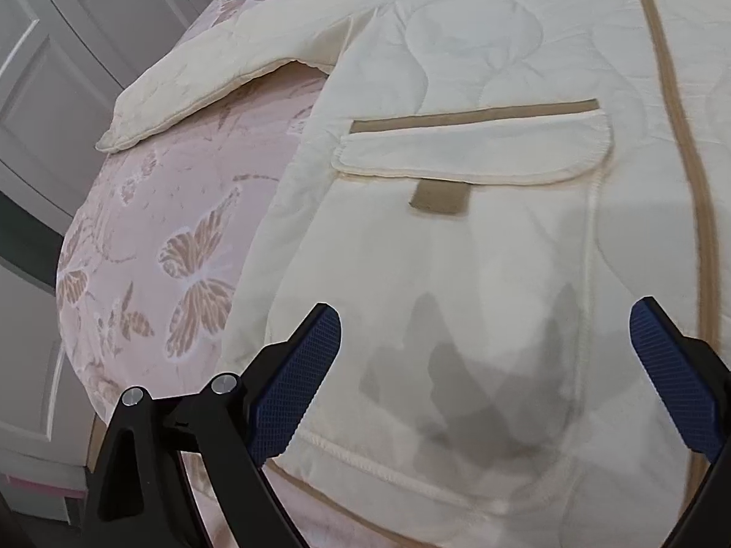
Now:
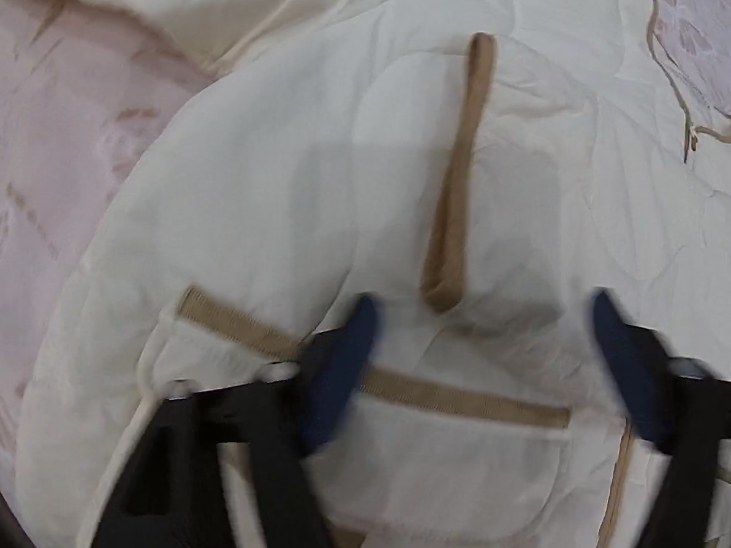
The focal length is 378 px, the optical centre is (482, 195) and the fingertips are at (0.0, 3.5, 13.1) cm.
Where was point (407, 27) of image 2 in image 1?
[409, 4]
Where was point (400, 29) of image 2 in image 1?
[407, 6]
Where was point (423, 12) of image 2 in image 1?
out of view
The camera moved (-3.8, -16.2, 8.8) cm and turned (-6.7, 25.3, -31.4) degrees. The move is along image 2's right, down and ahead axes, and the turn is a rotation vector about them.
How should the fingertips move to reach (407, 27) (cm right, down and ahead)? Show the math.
Same point in image 1: (409, 4)
Lens distortion: too large to triangulate
Depth: about 14.7 cm
Right of the camera: about -3.2 cm
Down from the camera: about -7.1 cm
From the fingertips = (right, down, depth) - fingertips = (-3.2, -7.1, 14.7) - (0.0, 3.5, 13.1) = (-3.2, -10.6, 1.6) cm
Is that point where the fingertips would close? no
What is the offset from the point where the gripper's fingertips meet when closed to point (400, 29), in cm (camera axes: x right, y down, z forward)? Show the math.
Same point in image 1: (407, 6)
Lens distortion: too large to triangulate
Depth: about 14.5 cm
Right of the camera: about -3.5 cm
Down from the camera: about -6.9 cm
From the fingertips = (right, down, depth) - fingertips = (-3.5, -6.9, 14.5) - (0.0, 3.5, 13.1) = (-3.5, -10.4, 1.4) cm
Is that point where the fingertips would close? no
